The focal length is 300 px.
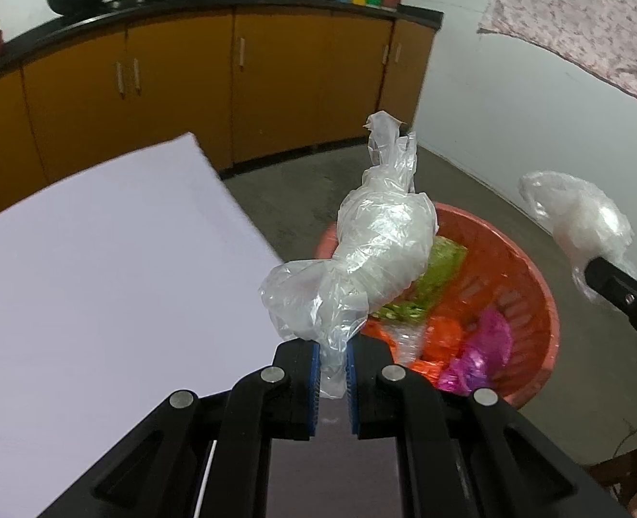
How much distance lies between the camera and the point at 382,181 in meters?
0.14

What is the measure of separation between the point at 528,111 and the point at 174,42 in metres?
1.53

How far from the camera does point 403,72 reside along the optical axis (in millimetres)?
1293

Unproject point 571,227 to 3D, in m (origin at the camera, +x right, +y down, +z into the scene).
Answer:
(0.137, -0.015, 0.117)

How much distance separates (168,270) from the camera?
237mm

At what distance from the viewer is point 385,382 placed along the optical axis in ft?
0.24

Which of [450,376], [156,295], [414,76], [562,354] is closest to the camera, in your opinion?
[156,295]

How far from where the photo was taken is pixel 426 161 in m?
1.52

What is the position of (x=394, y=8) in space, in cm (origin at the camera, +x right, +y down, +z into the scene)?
(43.4, -148.9, 125.9)

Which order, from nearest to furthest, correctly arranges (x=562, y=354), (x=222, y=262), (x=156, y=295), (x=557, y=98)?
1. (x=156, y=295)
2. (x=222, y=262)
3. (x=562, y=354)
4. (x=557, y=98)

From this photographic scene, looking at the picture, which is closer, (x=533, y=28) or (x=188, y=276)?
(x=188, y=276)

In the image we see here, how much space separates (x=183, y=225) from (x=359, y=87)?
1.27 meters

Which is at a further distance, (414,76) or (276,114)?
(414,76)

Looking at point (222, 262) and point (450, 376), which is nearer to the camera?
point (222, 262)

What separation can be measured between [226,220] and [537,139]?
4.872 feet

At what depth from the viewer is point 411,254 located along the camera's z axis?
11.3cm

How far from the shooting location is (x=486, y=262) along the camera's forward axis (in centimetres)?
35.6

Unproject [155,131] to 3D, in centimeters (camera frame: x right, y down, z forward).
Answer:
(-57.7, -43.4, 85.5)

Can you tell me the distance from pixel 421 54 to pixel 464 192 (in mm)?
809

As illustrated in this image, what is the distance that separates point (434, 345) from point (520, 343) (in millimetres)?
112

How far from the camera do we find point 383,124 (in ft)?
0.57

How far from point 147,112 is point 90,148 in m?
0.24

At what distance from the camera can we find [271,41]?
864 mm
